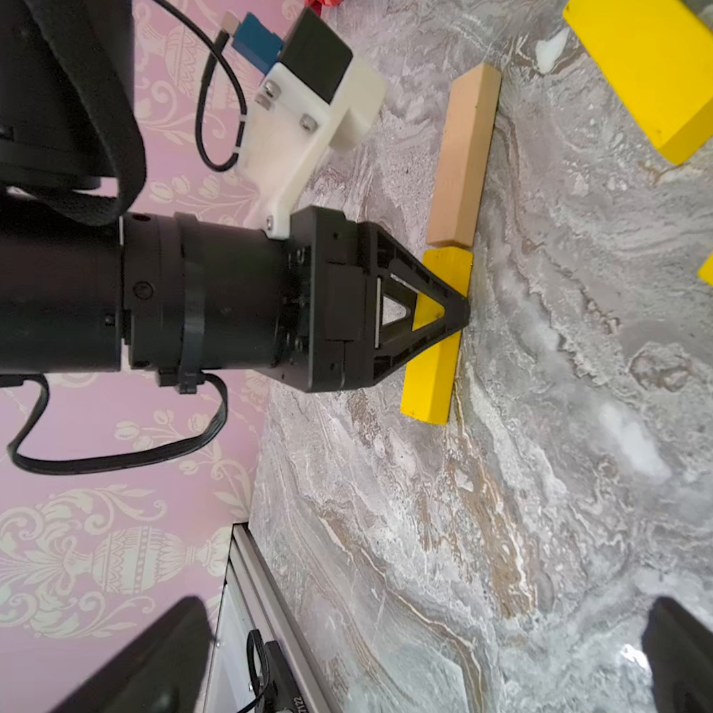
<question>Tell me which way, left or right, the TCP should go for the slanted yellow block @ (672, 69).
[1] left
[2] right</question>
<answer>2</answer>
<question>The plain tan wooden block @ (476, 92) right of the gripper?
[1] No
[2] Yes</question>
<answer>2</answer>
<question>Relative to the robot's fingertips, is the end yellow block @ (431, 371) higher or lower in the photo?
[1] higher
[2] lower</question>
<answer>1</answer>
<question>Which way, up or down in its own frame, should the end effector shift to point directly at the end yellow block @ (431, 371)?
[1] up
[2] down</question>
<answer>2</answer>
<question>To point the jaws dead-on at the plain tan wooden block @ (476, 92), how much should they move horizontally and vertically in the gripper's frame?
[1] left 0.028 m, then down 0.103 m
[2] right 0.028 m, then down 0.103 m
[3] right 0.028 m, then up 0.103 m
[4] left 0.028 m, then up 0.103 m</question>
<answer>3</answer>
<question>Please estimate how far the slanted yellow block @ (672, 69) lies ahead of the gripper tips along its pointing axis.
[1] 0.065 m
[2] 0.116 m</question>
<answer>2</answer>
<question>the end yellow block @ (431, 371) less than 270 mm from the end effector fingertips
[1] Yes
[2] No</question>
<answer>1</answer>
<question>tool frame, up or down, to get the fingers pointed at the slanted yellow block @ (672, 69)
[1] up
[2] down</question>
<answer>1</answer>
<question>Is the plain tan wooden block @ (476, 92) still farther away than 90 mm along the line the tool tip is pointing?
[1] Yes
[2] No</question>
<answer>1</answer>
